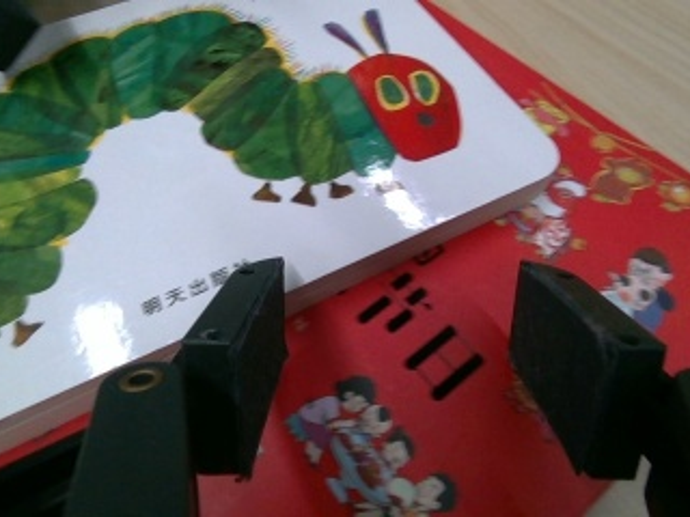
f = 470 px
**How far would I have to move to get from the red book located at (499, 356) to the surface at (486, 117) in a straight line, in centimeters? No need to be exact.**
6 cm

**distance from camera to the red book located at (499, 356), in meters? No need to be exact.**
0.11 m

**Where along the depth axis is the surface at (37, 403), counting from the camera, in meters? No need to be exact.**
0.09 m

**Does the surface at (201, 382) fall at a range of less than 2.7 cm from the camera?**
No

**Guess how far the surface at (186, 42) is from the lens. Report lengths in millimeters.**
146 mm

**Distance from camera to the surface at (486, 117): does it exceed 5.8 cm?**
Yes

